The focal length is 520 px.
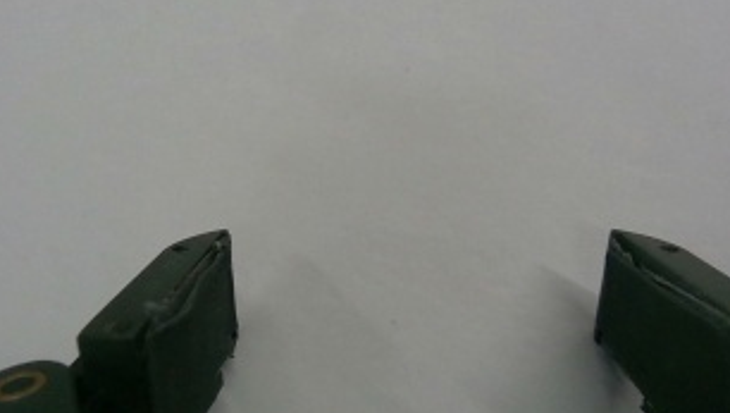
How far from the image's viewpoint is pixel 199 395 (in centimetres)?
7.2

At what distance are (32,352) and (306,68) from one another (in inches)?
3.72

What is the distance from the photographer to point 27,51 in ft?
0.494

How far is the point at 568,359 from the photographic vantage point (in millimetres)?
102

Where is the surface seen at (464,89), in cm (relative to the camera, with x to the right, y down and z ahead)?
(2.7, -3.1, 14.1)

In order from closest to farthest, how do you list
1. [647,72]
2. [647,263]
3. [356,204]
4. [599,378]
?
[647,263]
[599,378]
[356,204]
[647,72]

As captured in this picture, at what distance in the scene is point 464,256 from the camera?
114 millimetres

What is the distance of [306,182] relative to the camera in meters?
0.125

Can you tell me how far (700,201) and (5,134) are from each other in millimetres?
173

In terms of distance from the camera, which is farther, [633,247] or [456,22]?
[456,22]

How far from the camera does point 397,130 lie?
13.3 centimetres

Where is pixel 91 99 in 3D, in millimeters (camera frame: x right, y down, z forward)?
(-72, -28, 140)

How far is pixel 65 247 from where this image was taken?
116 millimetres

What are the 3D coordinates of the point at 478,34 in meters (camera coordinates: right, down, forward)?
(0.033, -0.050, 0.153)

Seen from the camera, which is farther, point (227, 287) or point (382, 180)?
point (382, 180)

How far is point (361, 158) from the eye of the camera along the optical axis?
128 mm

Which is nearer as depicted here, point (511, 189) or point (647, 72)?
point (511, 189)

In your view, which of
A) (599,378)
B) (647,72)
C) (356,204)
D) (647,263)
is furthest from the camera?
(647,72)

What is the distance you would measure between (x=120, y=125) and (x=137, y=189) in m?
0.022

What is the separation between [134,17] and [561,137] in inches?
5.02

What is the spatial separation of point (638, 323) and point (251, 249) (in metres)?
0.077

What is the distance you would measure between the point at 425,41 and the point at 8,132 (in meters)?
0.113

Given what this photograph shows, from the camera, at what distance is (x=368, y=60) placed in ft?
0.482
